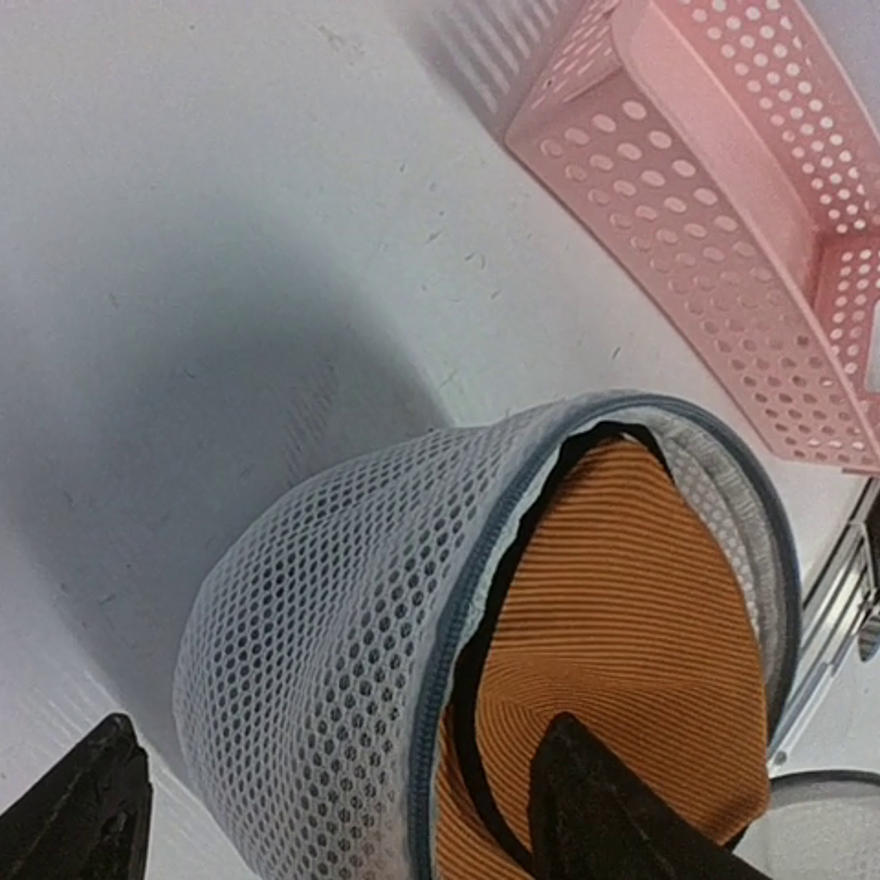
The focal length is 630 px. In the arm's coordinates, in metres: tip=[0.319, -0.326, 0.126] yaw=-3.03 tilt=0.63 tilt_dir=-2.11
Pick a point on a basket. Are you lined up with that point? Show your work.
Basket: pixel (730, 237)
Going straight down, the gripper lands at: (203, 604)
Error right in the image ~ 0.180 m
Error up in the image ~ 0.133 m
Image right, in the arm's axes = (cos(yaw), sin(yaw)) = (cos(-3.03), sin(-3.03)) = (-0.994, -0.111)
Image up, in the arm's axes = (-sin(yaw), cos(yaw)) = (0.111, -0.994)
Move = error right * image right + error up * image up = 0.180 * (-0.994, -0.111) + 0.133 * (0.111, -0.994) = (-0.164, -0.152) m
New position = tip + move = (0.319, -0.326) + (-0.164, -0.152) = (0.155, -0.478) m
Length of the move = sqrt((-0.164)**2 + (-0.152)**2) = 0.224 m
Lined up (within 0.02 m)? 0.224 >= 0.02, so no
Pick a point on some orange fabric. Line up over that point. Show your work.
Orange fabric: pixel (640, 624)
Going straight down, the gripper lands at: (203, 604)
Error right in the image ~ 0.073 m
Error up in the image ~ 0.011 m, ignoring height (the point only appears below the landing spot because of the viewpoint)
Image right, in the arm's axes = (cos(yaw), sin(yaw)) = (cos(-3.03), sin(-3.03)) = (-0.994, -0.111)
Image up, in the arm's axes = (-sin(yaw), cos(yaw)) = (0.111, -0.994)
Move = error right * image right + error up * image up = 0.073 * (-0.994, -0.111) + 0.011 * (0.111, -0.994) = (-0.071, -0.019) m
New position = tip + move = (0.319, -0.326) + (-0.071, -0.019) = (0.248, -0.345) m
Length of the move = sqrt((-0.071)**2 + (-0.019)**2) = 0.073 m
Lined up to begin with (within 0.02 m)? 0.073 >= 0.02, so no
